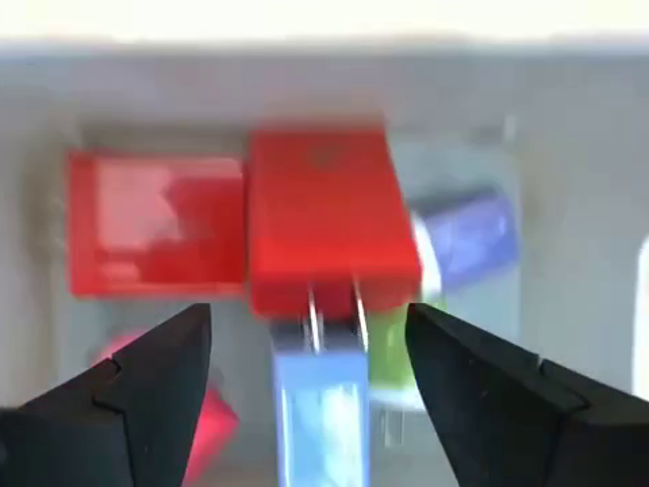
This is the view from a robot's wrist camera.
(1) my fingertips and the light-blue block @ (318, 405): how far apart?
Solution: 2.8 cm.
